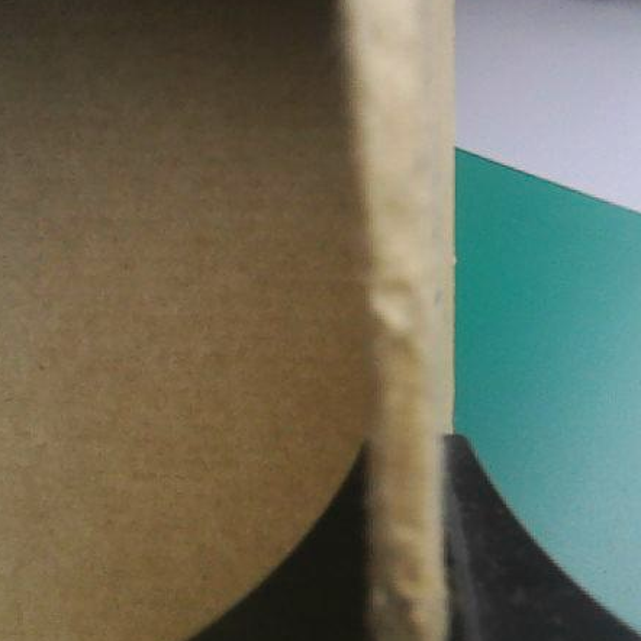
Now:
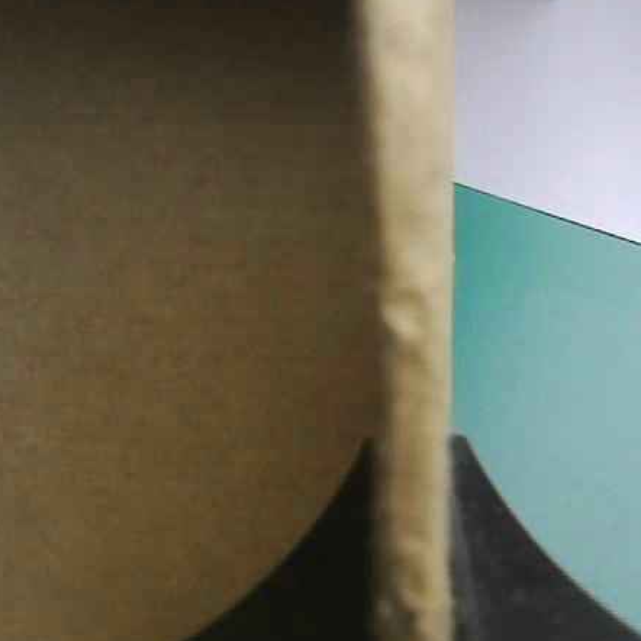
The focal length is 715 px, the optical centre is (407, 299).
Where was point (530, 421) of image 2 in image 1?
[616, 403]
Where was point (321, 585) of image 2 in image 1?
on the gripper
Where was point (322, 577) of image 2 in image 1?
on the gripper
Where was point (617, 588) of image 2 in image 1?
out of view
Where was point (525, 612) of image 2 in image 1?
on the gripper
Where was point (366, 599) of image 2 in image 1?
on the gripper
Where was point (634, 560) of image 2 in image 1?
out of view
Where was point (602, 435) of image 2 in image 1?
out of view
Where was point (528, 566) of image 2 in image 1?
on the gripper
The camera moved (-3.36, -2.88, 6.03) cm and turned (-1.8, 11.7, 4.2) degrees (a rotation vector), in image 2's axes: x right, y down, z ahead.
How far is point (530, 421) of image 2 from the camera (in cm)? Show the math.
Match in image 1: (616, 403)
Lens distortion: small
Corrected for the turn = (616, 403) rotated by (1.8, -11.7, -4.2) degrees = (470, 367)
Disparity in x = 470 - 530 = -60 px
Pixels from centre = 470 - 407 = 63 px
Depth = (focal length · move right - pixels from centre · move ahead) / disparity = (715 · (-3.36) - 63 · 6.03) / (-60) = (-2402.4 - 379.89) / (-60) = -2782.29 / (-60) = 46.4 cm
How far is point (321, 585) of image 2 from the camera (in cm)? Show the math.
Match in image 1: it moves with the camera, so can't triangulate
Depth by eye ≈ 7.6 cm
